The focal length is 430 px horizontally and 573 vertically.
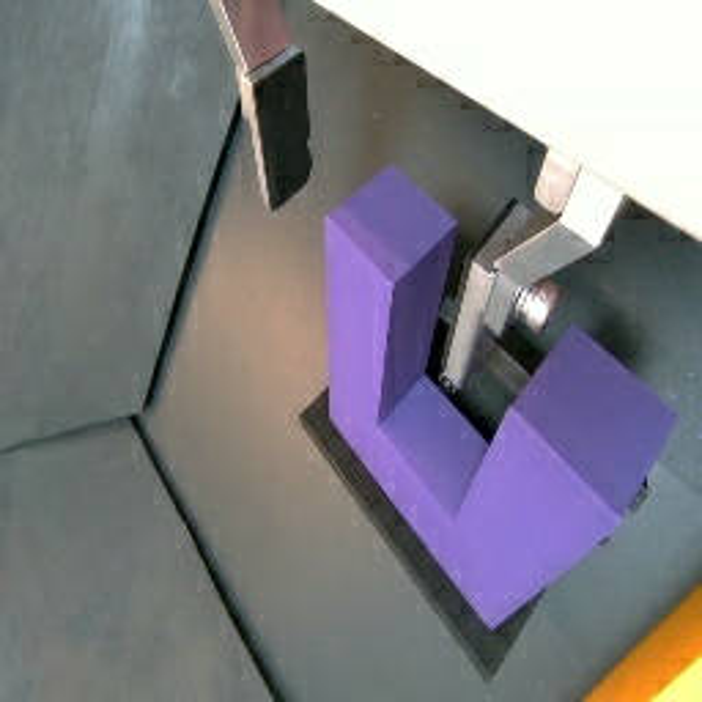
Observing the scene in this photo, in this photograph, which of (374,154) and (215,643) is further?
(215,643)

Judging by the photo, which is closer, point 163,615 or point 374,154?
point 374,154

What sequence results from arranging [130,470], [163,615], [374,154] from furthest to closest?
[130,470] → [163,615] → [374,154]

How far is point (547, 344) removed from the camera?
186 mm

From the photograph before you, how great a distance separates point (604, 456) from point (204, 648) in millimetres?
282

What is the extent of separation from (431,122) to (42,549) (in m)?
0.358

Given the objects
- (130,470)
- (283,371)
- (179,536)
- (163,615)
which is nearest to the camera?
(283,371)

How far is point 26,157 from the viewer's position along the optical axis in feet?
0.922

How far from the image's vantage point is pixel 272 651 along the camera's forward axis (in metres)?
0.287

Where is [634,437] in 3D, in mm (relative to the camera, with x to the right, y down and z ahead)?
(70, 16, 101)

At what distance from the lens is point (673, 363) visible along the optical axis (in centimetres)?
16.1

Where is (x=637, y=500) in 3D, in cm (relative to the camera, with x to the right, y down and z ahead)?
(9.0, 3.4, 12.9)

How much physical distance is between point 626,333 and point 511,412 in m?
0.097

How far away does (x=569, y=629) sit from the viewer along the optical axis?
184mm

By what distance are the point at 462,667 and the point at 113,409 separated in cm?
29.4

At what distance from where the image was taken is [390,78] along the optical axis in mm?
223

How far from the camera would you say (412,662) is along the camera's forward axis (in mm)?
228

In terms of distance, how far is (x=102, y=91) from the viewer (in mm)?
270

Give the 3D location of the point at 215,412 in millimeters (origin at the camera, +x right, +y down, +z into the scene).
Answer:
(-93, 34, 312)

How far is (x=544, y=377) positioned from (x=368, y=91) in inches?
6.64

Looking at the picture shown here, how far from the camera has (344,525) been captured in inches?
9.86

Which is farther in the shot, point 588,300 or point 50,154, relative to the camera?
point 50,154
